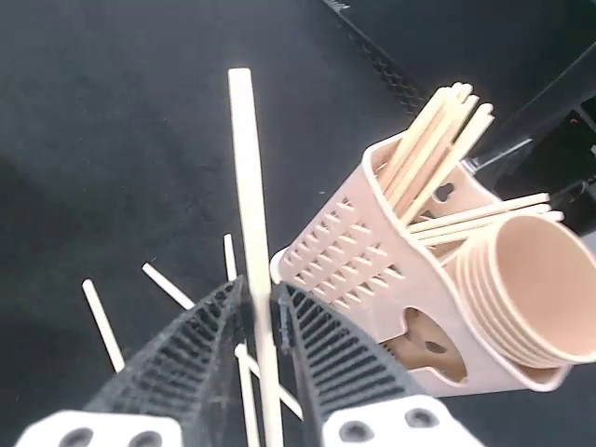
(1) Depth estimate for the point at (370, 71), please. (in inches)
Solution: around 19.5 inches
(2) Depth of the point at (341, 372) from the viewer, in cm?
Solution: around 9.0 centimeters
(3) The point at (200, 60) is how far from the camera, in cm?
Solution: around 39.7 centimeters
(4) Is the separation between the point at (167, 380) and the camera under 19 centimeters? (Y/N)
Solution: Y
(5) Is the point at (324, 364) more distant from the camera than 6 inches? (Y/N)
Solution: N
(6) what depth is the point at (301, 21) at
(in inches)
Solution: around 18.8 inches
